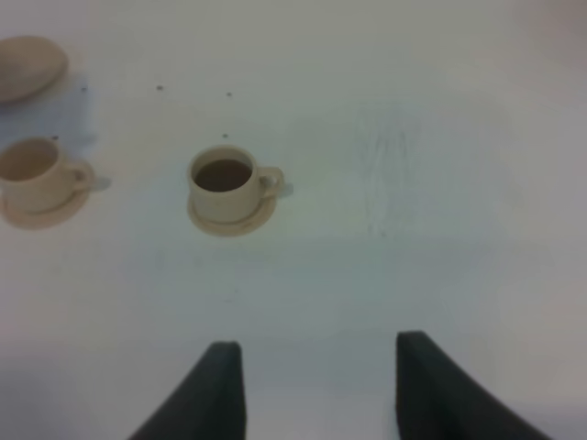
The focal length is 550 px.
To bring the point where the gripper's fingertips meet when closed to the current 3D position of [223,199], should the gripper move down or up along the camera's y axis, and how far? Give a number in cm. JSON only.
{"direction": "up", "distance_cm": 4.9}

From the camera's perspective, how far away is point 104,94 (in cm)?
58.1

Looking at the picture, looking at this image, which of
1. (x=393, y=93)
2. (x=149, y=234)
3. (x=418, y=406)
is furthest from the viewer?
(x=393, y=93)

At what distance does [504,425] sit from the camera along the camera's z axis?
80mm

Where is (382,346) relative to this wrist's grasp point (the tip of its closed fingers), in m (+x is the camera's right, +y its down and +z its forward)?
(0.060, 0.057, 0.273)

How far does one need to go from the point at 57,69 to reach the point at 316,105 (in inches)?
11.19

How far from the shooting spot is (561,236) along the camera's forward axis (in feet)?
1.45

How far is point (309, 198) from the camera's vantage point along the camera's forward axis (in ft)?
1.58

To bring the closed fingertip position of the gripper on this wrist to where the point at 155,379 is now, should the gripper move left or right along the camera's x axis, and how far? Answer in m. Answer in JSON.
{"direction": "left", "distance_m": 0.099}

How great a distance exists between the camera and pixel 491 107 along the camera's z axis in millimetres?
540

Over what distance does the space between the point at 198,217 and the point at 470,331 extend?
234 mm

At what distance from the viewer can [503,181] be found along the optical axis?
48.3 centimetres

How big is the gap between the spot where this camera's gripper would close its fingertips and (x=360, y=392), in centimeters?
27.0

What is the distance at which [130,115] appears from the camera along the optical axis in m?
0.56

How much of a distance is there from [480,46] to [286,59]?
0.21 meters

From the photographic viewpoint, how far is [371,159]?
0.51 meters

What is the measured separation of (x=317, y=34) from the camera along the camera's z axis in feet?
2.07

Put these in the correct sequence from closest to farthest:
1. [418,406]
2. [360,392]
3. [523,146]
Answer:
[418,406] → [360,392] → [523,146]

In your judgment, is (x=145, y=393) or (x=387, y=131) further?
(x=387, y=131)

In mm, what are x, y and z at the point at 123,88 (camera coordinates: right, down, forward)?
(-177, -142, 586)

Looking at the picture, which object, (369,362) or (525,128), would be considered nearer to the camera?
(369,362)

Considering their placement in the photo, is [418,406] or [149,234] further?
[149,234]

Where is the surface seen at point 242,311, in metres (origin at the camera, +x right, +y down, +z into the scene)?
(-0.037, 0.066, 0.416)

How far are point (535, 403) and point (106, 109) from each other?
0.46 meters

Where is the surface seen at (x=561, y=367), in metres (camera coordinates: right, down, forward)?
(0.183, 0.097, 0.378)

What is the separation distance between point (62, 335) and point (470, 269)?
31.0 centimetres

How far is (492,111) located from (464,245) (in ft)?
0.55
